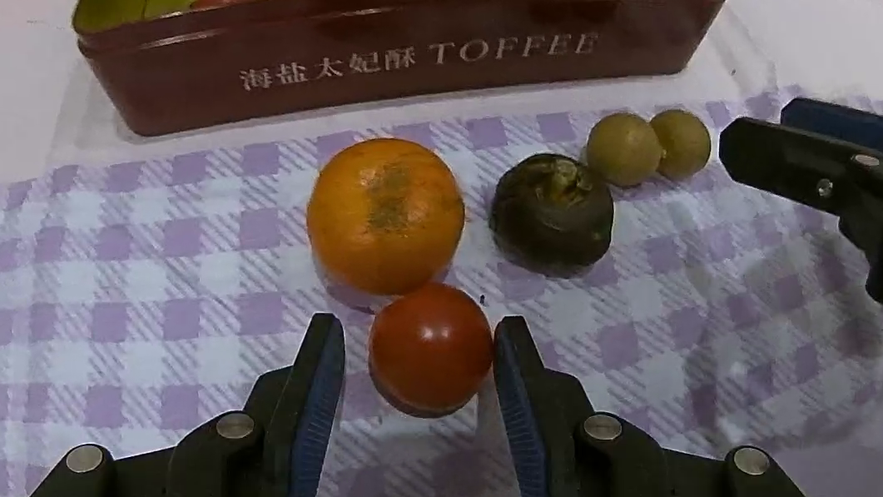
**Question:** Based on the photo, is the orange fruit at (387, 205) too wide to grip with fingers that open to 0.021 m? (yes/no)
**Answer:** yes

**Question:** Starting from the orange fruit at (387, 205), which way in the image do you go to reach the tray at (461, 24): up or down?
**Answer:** up

